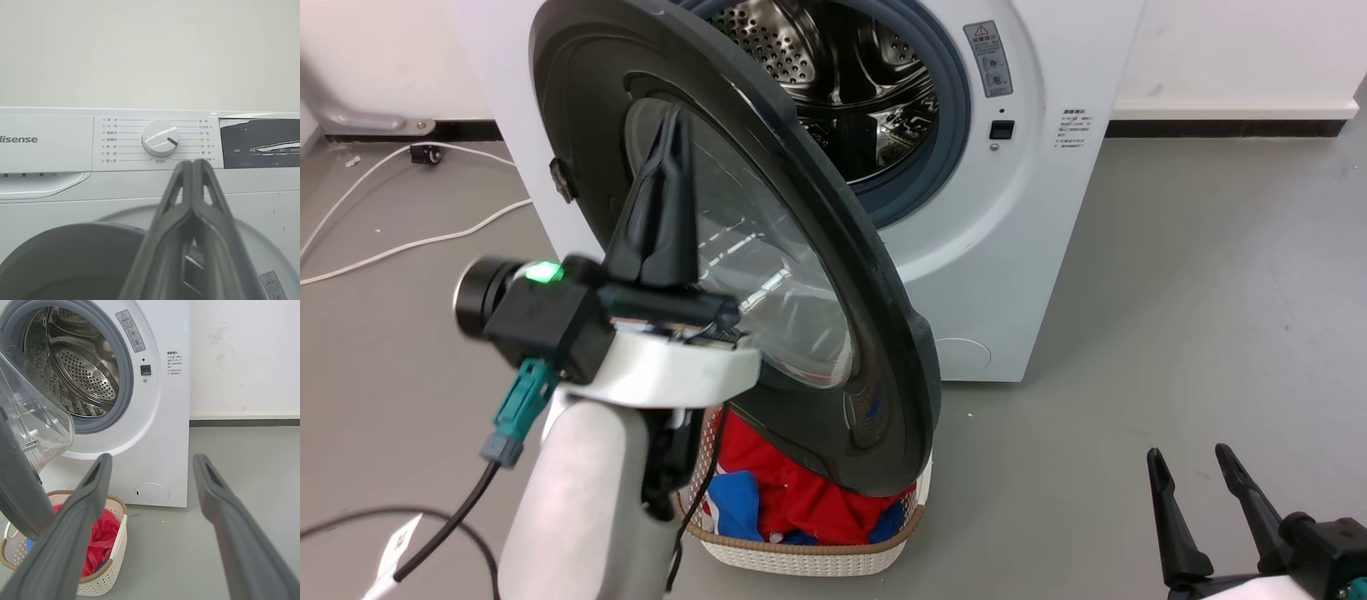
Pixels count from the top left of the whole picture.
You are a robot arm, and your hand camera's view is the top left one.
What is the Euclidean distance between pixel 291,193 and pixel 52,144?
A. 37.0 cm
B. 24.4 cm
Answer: A
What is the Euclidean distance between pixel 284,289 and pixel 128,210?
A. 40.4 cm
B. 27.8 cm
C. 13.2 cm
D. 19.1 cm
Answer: B
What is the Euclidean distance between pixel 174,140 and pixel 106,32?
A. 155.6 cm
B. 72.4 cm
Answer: B
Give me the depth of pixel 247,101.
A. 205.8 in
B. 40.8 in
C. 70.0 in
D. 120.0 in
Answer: B
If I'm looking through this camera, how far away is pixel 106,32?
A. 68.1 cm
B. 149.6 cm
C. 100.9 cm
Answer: C
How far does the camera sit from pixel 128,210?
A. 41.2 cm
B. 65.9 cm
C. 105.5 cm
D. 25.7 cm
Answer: A
